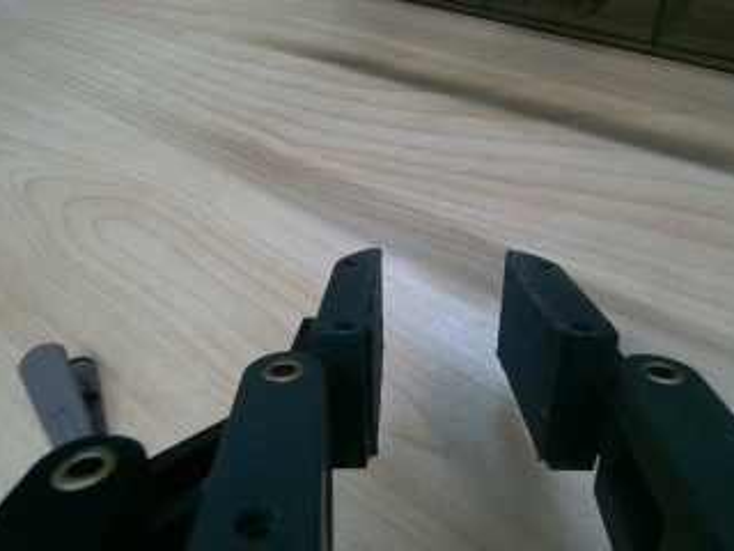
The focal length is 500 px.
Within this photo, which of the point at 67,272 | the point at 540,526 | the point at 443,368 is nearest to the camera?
the point at 540,526

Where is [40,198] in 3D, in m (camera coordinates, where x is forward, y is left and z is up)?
(0.206, 0.129, 0.031)

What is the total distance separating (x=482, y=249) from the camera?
0.142 m

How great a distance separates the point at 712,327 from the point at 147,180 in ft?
0.631

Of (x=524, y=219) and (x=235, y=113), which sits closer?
(x=524, y=219)

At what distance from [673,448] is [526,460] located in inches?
2.24

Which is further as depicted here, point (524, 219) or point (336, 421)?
point (524, 219)

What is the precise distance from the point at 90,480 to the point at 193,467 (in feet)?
0.042

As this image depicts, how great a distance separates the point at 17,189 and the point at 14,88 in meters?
0.093

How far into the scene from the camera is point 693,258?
0.408 ft

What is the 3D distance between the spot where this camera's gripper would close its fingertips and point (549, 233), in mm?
49

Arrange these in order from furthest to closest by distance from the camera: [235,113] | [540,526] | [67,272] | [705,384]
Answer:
[235,113] → [67,272] → [540,526] → [705,384]

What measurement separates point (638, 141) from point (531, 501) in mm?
117

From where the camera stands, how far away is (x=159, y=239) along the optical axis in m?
0.175

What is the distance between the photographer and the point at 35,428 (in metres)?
0.141

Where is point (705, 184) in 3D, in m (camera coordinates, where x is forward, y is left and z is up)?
(0.137, -0.098, 0.026)

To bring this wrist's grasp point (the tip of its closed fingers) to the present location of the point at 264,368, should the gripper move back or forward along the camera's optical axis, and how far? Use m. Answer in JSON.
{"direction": "back", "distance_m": 0.041}

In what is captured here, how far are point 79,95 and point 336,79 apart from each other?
133 mm

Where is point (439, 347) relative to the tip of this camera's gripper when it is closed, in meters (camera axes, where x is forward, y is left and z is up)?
(0.015, -0.002, -0.012)

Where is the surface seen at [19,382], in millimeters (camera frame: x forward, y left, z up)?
(152, 101, -31)

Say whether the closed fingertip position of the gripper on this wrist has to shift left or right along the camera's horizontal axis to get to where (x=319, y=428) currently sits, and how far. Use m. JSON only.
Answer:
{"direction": "left", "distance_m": 0.023}

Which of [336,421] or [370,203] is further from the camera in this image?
[370,203]

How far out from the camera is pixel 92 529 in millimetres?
50

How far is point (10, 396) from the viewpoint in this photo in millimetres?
150

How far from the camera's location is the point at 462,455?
0.110m

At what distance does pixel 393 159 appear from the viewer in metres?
0.173

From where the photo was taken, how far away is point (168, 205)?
0.606ft
